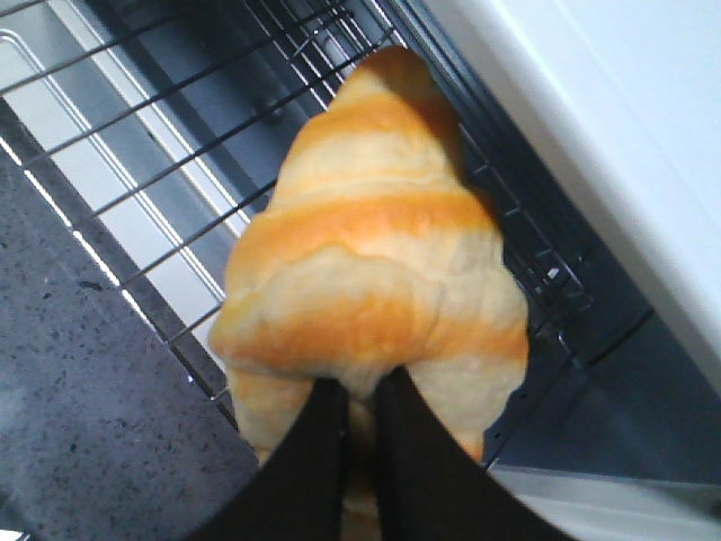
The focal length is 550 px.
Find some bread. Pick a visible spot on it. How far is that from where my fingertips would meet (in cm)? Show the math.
Where the fingertips would meet: pixel (368, 408), depth: about 11.7 cm
Bread: pixel (372, 272), depth: about 10.5 cm
Ahead = object depth - fingertip depth = 10.5 - 11.7 = -1.2 cm
Right of the fingertips: about 0.1 cm
Down from the fingertips: about -2.9 cm
Total distance = sqrt(ahead^2 + right^2 + down^2) = sqrt((-1.2)^2 + 0.1^2 + (-2.9)^2) = 3.1 cm
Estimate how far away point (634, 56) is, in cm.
10.4
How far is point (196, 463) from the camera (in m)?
0.235
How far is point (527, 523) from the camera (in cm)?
6.3
